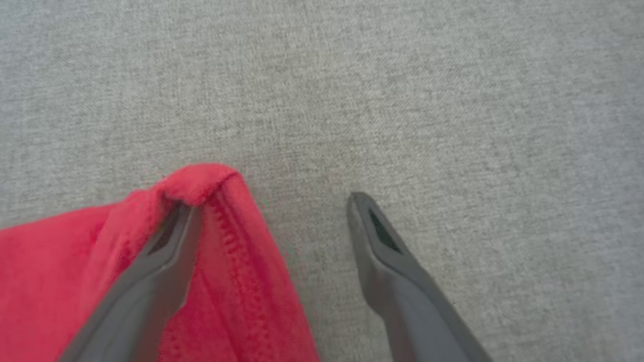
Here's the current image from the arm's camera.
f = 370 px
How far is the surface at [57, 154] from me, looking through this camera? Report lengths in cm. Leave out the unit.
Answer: 10.5
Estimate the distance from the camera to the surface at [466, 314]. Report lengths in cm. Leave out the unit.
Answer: 9.7
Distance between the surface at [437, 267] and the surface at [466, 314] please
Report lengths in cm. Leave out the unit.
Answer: 1.4
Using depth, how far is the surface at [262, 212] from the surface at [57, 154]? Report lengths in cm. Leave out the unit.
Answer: 6.7
